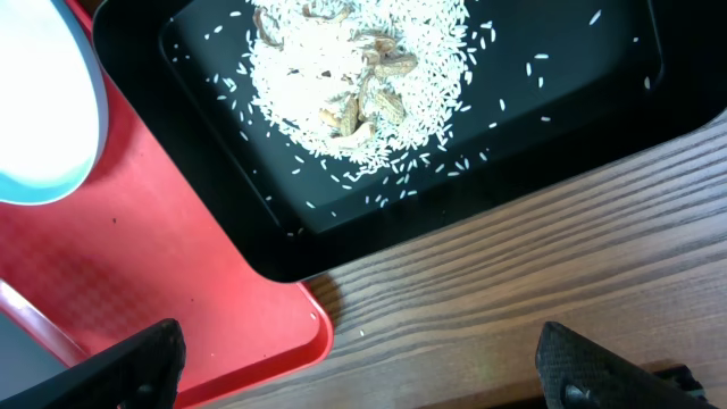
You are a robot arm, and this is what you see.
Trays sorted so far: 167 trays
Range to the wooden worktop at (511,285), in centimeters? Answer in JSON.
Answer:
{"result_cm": 26.4}
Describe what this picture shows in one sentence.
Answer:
A black tray holding a pile of white grains and some tan, peanut-like pieces sits beside a red tray and a pale round dish on a wood-grain surface, with dark gripper fingers at the bottom.
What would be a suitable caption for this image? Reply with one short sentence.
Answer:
Gripper fingers point towards trays on a wood-grain surface.
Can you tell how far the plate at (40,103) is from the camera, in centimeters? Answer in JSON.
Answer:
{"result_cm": 25.8}
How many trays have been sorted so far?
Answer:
167 trays
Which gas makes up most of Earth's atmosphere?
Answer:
Nitrogen
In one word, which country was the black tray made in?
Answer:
Unknown
